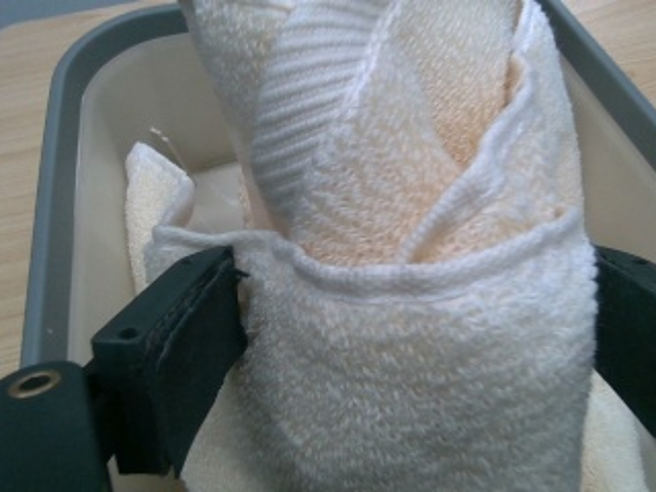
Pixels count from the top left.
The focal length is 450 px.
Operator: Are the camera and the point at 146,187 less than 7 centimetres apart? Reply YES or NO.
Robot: NO
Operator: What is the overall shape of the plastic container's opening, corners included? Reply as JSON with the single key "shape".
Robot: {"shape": "rectangle with rounded corners"}
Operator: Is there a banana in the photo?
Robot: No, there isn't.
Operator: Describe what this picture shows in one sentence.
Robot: A black gripper holds a bunched-up, cream-coloured terry towel over a pale plastic bin with a grey rim, which sits on a light wood-look surface.
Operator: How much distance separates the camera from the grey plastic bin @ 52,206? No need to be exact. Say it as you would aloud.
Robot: Fourteen centimetres
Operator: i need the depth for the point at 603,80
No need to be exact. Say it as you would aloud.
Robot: Fifteen centimetres
